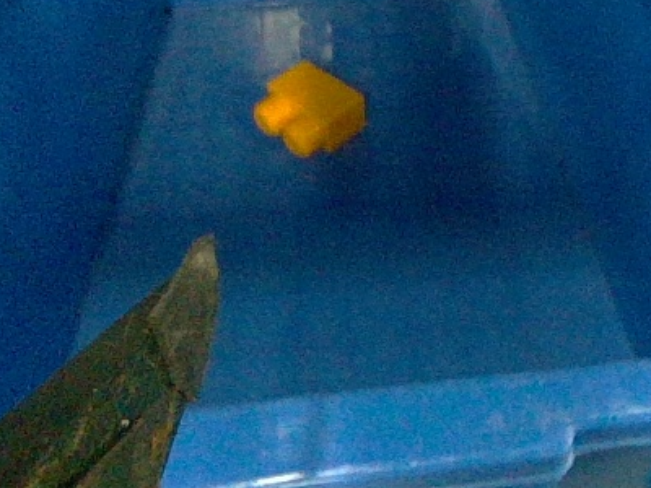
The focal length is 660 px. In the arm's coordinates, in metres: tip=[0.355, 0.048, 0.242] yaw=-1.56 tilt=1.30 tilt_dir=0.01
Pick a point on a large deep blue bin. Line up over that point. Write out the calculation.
Large deep blue bin: pixel (378, 431)
Going straight down, the gripper lands at: (463, 464)
Error right in the picture ≈ -0.020 m
Error up in the picture ≈ 0.007 m
Picture right, in the arm's axes = (cos(yaw), sin(yaw)) = (cos(-1.56), sin(-1.56)) = (0.011, -1.000)
Picture up, in the arm's axes = (-sin(yaw), cos(yaw)) = (1.000, 0.011)
Move = error right × picture right + error up × picture up = -0.020 × (0.011, -1.000) + 0.007 × (1.000, 0.011) = (0.007, 0.020) m
Target = tip + move = (0.355, 0.048) + (0.007, 0.020) = (0.362, 0.068) m
Length of the move = √(0.007² + 0.020²) = 0.021 m
Already lined up (within 0.02 m)? 0.021 ≥ 0.02, so no
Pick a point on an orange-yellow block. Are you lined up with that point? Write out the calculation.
Orange-yellow block: pixel (310, 108)
Going straight down, the gripper lands at: (463, 464)
Error right in the picture ≈ -0.086 m
Error up in the picture ≈ 0.281 m
Picture right, in the arm's axes = (cos(yaw), sin(yaw)) = (cos(-1.56), sin(-1.56)) = (0.011, -1.000)
Picture up, in the arm's axes = (-sin(yaw), cos(yaw)) = (1.000, 0.011)
Move = error right × picture right + error up × picture up = -0.086 × (0.011, -1.000) + 0.281 × (1.000, 0.011) = (0.280, 0.089) m
Target = tip + move = (0.355, 0.048) + (0.280, 0.089) = (0.635, 0.137) m
Length of the move = √(0.280² + 0.089²) = 0.294 m
Lined up (within 0.02 m)? 0.294 ≥ 0.02, so no
